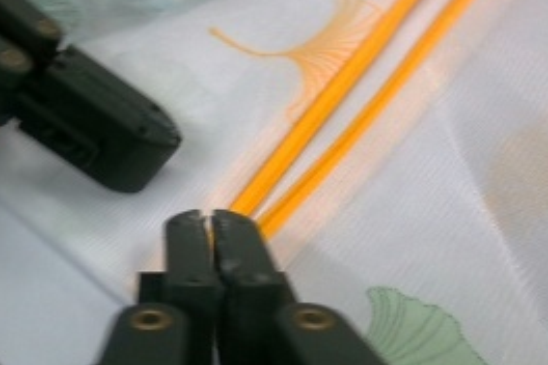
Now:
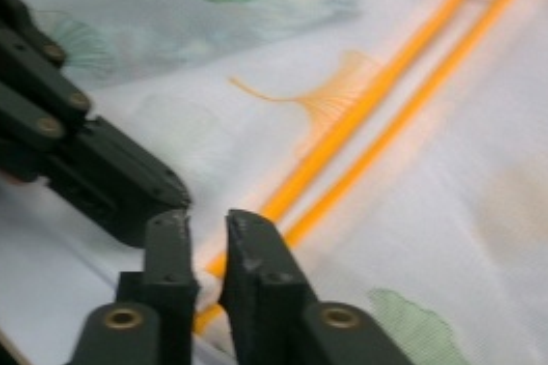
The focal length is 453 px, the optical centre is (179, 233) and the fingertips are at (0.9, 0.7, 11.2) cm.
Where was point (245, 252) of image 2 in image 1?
[225, 252]
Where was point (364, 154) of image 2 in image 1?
[363, 113]
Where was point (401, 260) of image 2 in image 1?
[402, 242]
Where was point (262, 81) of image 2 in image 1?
[247, 33]
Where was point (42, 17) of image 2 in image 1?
out of view
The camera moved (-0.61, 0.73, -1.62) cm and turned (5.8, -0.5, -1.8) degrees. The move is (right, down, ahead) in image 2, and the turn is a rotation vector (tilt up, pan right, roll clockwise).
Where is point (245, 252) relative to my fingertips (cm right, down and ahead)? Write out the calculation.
Match in image 1: (225, 252)
Lens distortion: small
With the camera's turn undone = (225, 252) rotated by (-5.8, 0.5, 1.8) degrees = (228, 300)
Parallax in y = 300 − 252 = 48 px
Pixels from centre = 300 − 233 = 67 px
Depth = (focal length × move down − pixels from centre × move ahead) / parallax = (453 × 0.73 − 67 × (-1.62)) / 48 = (330.69 − (-108.54)) / 48 = 439.23 / 48 = 9.2 cm
Right of the camera = (x − centre x) × depth / focal length = (245 − 179) × 9.2 / 453 = 1.3 cm
Down from the camera = (y − centre y) × depth / focal length = (252 − 233) × 9.2 / 453 = 0.4 cm
Offset = (right, down, depth) − fingertips = (1.3, 0.4, 9.2) − (0.9, 0.7, 11.2) = (0.4, -0.3, -2.0) cm
Would closing now pinch that exact spot? yes
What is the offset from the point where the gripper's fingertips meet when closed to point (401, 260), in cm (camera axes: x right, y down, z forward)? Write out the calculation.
Match in image 1: (402, 242)
Lens distortion: small
With the camera's turn undone = (402, 242) rotated by (-5.8, 0.5, 1.8) degrees = (408, 295)
Parallax in y = 295 − 260 = 35 px
Pixels from centre = 295 − 233 = 62 px
Depth = (focal length × move down − pixels from centre × move ahead) / parallax = (453 × 0.73 − 62 × (-1.62)) / 35 = (330.69 − (-100.44)) / 35 = 431.13 / 35 = 12.3 cm
Right of the camera = (x − centre x) × depth / focal length = (401 − 179) × 12.3 / 453 = 6.0 cm
Down from the camera = (y − centre y) × depth / focal length = (260 − 233) × 12.3 / 453 = 0.7 cm
Offset = (right, down, depth) − fingertips = (6.0, 0.7, 12.3) − (0.9, 0.7, 11.2) = (5.1, 0.0, 1.1) cm
Would closing now pinch that exact spot? no
